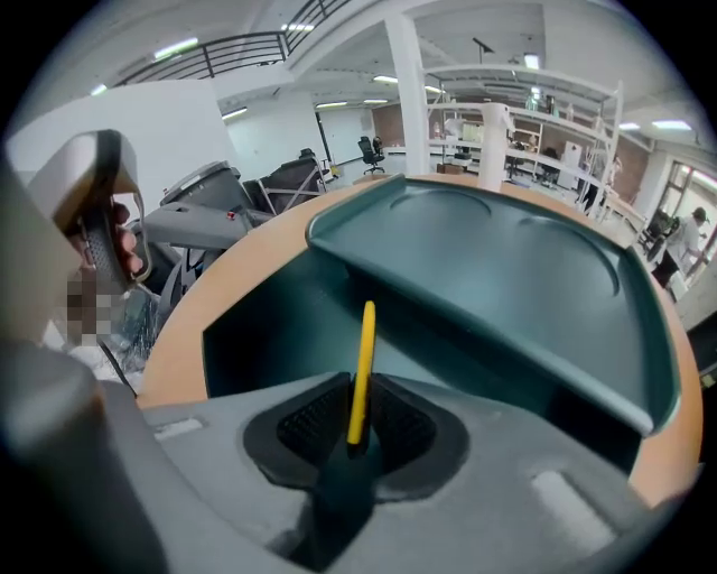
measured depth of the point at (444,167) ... 171.5cm.
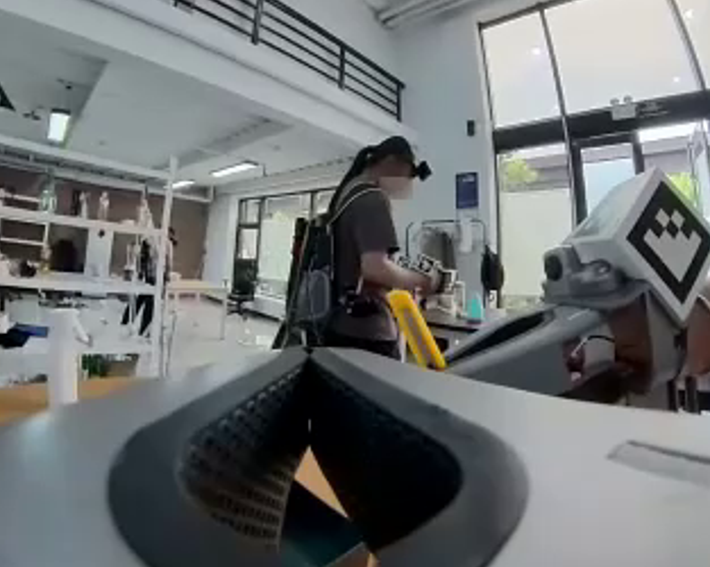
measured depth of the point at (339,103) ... 323.0cm.
